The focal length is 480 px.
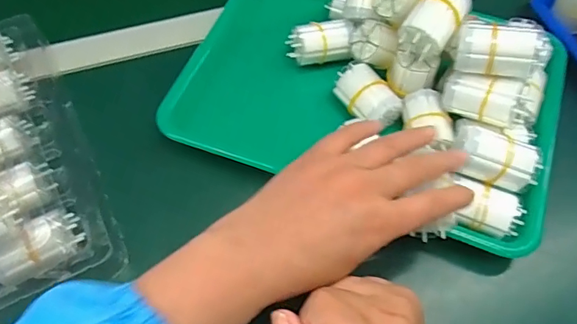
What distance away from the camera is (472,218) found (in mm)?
369

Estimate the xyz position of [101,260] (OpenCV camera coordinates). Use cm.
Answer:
(-14.0, 7.4, 35.6)

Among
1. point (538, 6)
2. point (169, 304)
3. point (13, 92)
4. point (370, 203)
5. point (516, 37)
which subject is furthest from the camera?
point (538, 6)

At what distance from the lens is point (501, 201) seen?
1.211 feet

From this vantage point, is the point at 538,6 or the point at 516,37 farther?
the point at 538,6

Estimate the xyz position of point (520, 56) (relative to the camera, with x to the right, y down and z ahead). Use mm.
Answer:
(177, -81, 364)

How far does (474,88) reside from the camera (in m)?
0.392

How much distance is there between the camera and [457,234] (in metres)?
0.386

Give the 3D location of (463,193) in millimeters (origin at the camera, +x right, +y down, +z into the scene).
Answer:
(115, 21, 314)

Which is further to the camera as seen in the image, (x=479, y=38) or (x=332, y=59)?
(x=332, y=59)

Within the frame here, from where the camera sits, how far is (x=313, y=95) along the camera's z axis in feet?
1.598

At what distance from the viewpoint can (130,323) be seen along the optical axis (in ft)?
0.818

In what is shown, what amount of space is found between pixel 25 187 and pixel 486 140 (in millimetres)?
354

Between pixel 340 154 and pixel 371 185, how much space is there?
29 millimetres

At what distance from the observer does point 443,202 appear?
1.001 feet

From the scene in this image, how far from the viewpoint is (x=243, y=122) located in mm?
463

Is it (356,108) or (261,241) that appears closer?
(261,241)

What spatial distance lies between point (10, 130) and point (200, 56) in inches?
6.94

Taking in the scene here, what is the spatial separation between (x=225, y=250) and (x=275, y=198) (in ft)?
0.148

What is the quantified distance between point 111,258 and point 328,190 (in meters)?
0.189

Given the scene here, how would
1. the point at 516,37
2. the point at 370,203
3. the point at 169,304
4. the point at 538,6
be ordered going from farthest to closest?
the point at 538,6
the point at 516,37
the point at 370,203
the point at 169,304

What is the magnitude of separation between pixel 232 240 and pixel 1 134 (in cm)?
24.0

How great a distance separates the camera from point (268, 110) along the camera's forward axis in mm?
473
